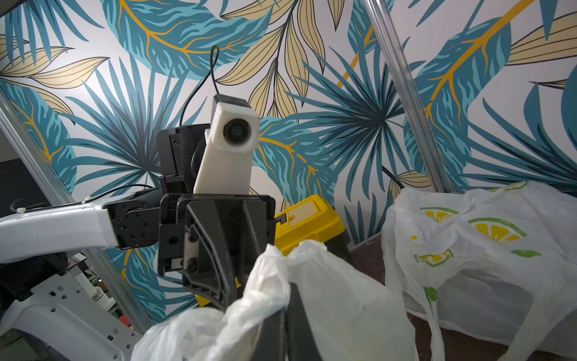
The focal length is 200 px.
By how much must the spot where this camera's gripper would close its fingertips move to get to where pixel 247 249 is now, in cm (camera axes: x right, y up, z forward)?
(-3.0, -0.4, 7.2)

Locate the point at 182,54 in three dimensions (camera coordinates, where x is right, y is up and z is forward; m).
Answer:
(-0.273, 0.310, 0.547)

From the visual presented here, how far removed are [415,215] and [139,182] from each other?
0.743 metres

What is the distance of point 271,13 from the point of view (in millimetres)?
547

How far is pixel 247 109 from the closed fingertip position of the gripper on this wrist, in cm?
12.4

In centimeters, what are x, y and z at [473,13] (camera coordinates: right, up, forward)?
(35.2, 28.2, 37.5)

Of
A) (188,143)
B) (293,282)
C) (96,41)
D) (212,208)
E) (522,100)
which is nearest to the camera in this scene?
(293,282)

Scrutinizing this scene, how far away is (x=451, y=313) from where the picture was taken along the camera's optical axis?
0.998 feet

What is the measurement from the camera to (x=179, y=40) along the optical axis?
1.775 feet

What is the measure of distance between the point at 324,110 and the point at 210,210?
519mm

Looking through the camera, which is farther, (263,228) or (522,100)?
(522,100)

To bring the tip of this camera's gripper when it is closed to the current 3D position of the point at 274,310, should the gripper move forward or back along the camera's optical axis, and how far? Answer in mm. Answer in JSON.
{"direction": "back", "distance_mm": 20}

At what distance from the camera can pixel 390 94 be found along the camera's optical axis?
0.602 metres

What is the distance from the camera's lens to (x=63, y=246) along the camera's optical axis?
25.0 cm

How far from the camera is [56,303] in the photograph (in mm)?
289

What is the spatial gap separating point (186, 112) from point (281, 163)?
301mm

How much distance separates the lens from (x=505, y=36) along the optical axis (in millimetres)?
347

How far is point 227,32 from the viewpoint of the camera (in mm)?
546

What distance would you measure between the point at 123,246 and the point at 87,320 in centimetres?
17.3

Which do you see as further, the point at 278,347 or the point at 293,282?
the point at 293,282

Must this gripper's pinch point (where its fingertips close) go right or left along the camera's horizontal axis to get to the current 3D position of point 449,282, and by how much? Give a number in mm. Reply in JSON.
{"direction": "right", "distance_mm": 274}

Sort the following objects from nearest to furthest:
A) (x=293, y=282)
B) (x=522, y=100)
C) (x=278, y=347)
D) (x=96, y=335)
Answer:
(x=278, y=347), (x=293, y=282), (x=96, y=335), (x=522, y=100)

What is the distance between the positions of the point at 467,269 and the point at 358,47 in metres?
0.552

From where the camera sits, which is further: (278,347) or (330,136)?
(330,136)

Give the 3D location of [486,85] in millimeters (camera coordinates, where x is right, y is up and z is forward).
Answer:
(408, 173, 407)

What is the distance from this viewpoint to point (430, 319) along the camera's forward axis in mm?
297

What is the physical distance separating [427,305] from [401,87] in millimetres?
518
